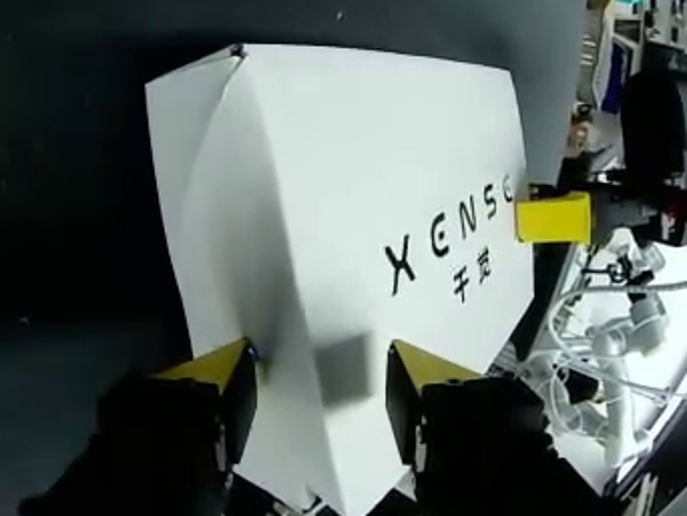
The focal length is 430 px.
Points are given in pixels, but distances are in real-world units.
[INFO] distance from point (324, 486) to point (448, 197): 10.6cm
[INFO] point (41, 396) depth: 11.6cm
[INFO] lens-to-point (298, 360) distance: 10.1cm
